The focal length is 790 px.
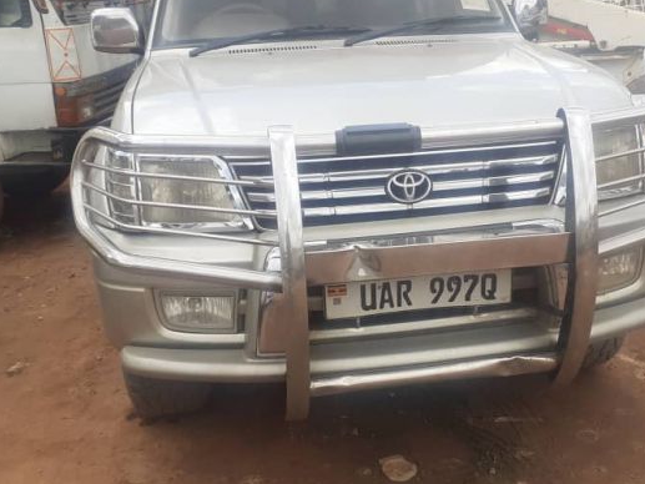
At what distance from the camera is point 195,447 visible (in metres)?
2.98

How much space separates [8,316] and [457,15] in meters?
2.87

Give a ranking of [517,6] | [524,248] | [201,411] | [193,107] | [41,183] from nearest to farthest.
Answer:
[524,248], [193,107], [201,411], [517,6], [41,183]

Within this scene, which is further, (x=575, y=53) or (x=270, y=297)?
(x=575, y=53)

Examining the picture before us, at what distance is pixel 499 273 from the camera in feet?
7.63

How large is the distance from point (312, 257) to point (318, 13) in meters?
1.86

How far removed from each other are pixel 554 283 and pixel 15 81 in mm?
4079

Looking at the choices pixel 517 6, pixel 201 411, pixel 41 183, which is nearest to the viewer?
pixel 201 411

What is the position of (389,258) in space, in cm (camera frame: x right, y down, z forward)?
(18, 5, 212)

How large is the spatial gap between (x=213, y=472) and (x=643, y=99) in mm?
2079

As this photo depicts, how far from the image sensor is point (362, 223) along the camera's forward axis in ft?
7.73

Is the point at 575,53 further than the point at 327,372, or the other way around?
the point at 575,53

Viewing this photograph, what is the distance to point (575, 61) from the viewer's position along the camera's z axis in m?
3.17

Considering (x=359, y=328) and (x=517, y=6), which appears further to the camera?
(x=517, y=6)

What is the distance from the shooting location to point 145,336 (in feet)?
7.97

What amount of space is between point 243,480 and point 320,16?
205 cm

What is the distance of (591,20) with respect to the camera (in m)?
6.81

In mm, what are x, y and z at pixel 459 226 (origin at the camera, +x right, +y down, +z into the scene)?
(411, -46, 2356)

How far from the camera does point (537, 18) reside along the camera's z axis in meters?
3.94

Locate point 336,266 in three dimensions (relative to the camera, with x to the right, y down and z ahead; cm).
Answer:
(4, 7, 211)

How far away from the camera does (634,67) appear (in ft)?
22.0

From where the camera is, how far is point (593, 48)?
6.76 m

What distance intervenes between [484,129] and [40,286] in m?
3.50
